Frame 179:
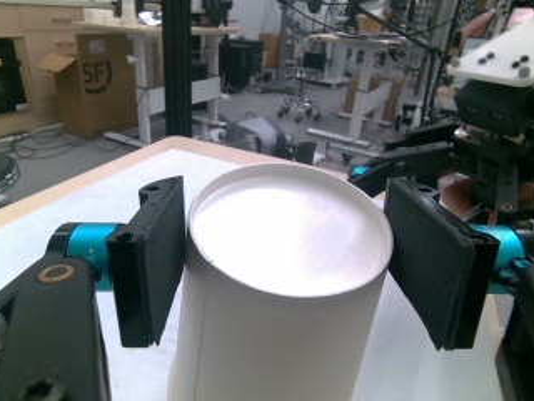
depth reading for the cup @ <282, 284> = 8.1cm
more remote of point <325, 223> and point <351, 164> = point <351, 164>
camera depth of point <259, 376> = 8.7cm
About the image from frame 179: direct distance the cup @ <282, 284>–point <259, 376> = 2.5cm
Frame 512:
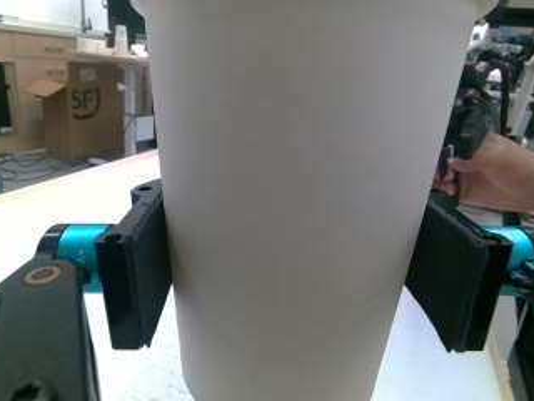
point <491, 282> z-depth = 7.2cm
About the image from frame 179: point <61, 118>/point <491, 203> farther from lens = point <61, 118>
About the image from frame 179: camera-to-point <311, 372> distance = 8.7cm
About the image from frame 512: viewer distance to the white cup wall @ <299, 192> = 6.5cm
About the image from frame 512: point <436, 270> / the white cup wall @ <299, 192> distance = 4.1cm
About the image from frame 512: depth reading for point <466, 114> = 31.9cm
